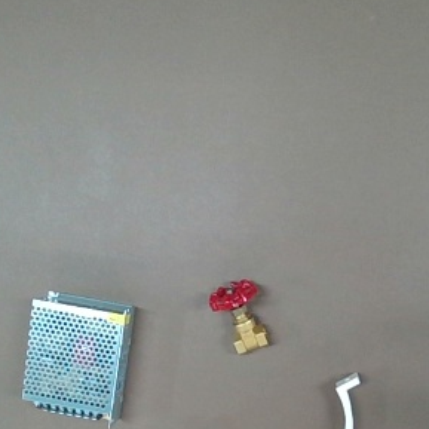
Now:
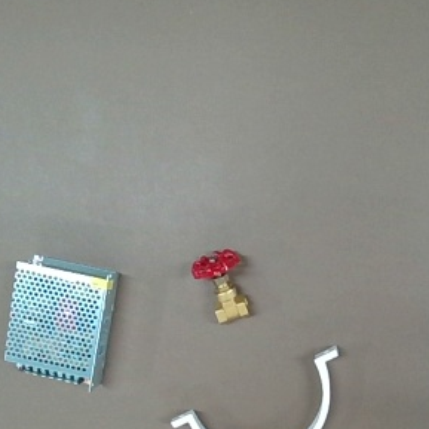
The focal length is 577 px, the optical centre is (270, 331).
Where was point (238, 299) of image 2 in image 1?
[256, 329]
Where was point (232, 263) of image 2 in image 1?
[250, 294]
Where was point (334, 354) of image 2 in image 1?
[356, 381]
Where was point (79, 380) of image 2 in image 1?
[98, 416]
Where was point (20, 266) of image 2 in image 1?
[36, 304]
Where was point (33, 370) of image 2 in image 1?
[51, 408]
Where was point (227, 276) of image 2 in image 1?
[245, 307]
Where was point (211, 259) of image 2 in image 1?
[228, 290]
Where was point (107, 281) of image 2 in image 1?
[125, 316]
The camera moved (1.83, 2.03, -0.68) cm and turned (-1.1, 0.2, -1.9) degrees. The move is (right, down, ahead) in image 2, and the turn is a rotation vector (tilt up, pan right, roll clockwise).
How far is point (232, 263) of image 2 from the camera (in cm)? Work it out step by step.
In image 1: (250, 294)
Lens distortion: small
Without the rotation = (250, 294) rotated by (1.1, -0.2, 1.9) degrees = (249, 282)
Shift in y = 282 − 263 = 19 px
Pixels from centre = 282 − 331 = -49 px
Depth = (focal length × move down − pixels from centre × move ahead) / shift = (577 × 2.03 − (-49) × (-0.68)) / 19 = (1171.31 − 33.32) / 19 = 1137.99 / 19 = 59.9 cm
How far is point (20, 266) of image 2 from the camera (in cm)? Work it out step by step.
In image 1: (36, 304)
Lens distortion: small
Without the rotation = (36, 304) rotated by (1.1, -0.2, 1.9) degrees = (35, 285)
Shift in y = 285 − 266 = 19 px
Pixels from centre = 285 − 331 = -46 px
Depth = (focal length × move down − pixels from centre × move ahead) / shift = (577 × 2.03 − (-46) × (-0.68)) / 19 = (1171.31 − 31.28) / 19 = 1140.03 / 19 = 60.0 cm
